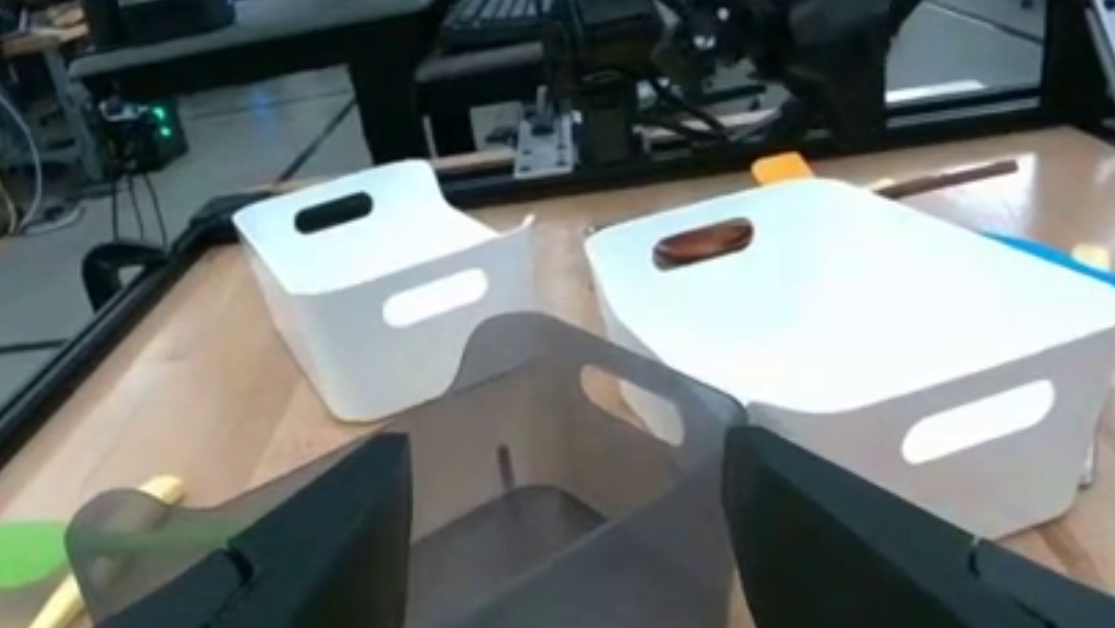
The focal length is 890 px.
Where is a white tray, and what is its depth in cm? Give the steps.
Pixel: (885, 309)
Endpoints: (602, 230), (1094, 431)
Apparent size = √((1094 − 602)² + (431 − 230)²) = 531 px
Physical size ≈ 22.0 cm
Depth = focal length × physical size / apparent size = 890 × 22.0 / 531 = 36.9 cm
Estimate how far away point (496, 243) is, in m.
0.459
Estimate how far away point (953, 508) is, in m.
0.303
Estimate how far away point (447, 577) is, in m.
0.355
